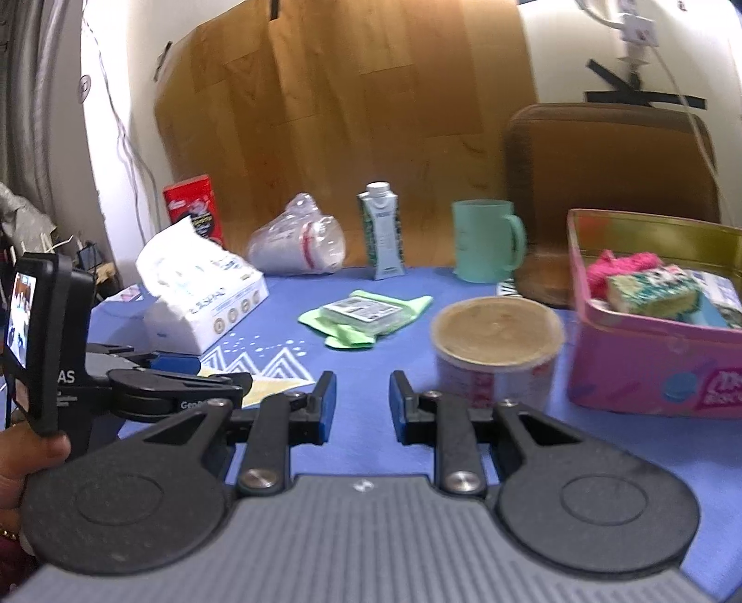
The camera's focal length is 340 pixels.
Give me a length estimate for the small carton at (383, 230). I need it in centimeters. ~13.1 cm
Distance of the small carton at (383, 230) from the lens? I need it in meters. ~0.453 m
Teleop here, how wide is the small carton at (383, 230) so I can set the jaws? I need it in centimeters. ~4.7 cm
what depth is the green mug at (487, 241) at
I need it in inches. ~15.4 in
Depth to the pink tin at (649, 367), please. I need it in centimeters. ~14.3 cm
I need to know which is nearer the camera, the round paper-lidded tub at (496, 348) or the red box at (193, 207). the round paper-lidded tub
